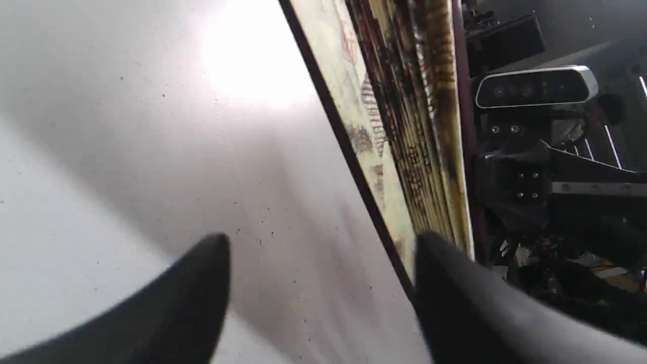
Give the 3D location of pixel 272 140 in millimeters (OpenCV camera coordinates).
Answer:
(-31, -10, 313)

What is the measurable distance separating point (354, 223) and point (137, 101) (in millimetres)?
248

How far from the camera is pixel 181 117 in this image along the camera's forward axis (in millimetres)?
231

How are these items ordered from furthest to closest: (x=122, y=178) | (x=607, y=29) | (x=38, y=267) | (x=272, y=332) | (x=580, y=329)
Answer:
(x=607, y=29), (x=272, y=332), (x=122, y=178), (x=38, y=267), (x=580, y=329)

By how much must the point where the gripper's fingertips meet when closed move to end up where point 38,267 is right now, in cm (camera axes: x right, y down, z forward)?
(-8.8, 0.5, 1.9)

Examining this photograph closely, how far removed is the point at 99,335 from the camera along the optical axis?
0.070 metres

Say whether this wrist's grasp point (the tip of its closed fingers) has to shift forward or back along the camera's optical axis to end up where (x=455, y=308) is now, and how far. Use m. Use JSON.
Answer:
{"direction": "back", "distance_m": 0.029}

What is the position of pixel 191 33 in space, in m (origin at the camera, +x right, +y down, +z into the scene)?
(-0.073, -0.071, 0.265)

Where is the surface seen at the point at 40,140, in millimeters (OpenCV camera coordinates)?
(-96, -5, 159)

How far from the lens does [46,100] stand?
16.8 cm

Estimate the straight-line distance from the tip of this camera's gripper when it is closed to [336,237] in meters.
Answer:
0.244

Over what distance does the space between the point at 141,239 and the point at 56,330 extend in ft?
0.156

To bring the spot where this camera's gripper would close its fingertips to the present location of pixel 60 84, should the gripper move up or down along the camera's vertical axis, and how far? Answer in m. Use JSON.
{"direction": "up", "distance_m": 0.057}

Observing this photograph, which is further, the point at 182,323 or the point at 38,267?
the point at 38,267

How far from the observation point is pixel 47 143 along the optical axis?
16.1cm

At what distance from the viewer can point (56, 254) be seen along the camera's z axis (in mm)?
148

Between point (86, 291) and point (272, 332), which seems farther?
point (272, 332)

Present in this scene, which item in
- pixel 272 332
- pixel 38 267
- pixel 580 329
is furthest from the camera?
pixel 272 332

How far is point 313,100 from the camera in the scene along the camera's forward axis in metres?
0.406

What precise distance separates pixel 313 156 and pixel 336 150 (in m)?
0.056

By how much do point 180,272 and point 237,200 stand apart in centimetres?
16.0

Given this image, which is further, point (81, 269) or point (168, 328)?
point (81, 269)

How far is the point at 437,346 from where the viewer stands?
0.344ft

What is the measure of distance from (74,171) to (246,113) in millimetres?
139

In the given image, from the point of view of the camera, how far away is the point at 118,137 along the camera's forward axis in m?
0.190

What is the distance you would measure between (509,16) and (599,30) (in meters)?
0.911

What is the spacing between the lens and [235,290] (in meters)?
0.226
